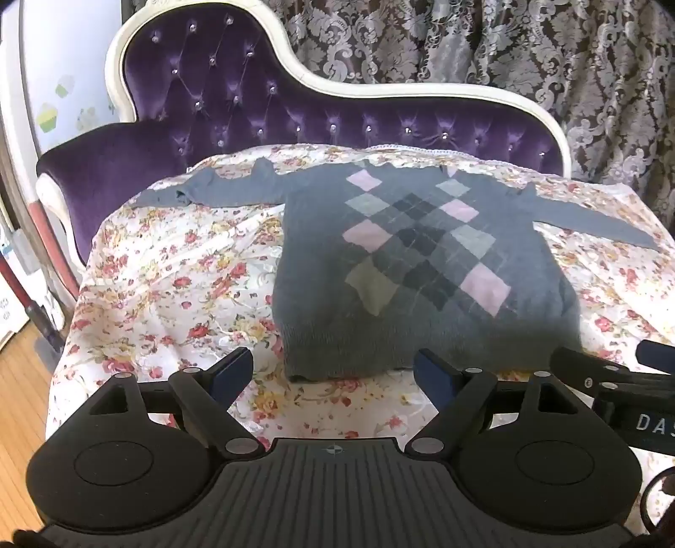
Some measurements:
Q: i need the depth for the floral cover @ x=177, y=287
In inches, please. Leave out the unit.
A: 13.9
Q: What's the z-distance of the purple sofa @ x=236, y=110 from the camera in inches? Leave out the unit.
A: 27.5
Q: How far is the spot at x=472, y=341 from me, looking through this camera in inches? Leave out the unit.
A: 10.3
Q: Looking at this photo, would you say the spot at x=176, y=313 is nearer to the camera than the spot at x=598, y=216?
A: Yep
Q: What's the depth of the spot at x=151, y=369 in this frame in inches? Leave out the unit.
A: 8.2
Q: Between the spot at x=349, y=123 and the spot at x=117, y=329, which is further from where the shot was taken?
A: spot at x=349, y=123
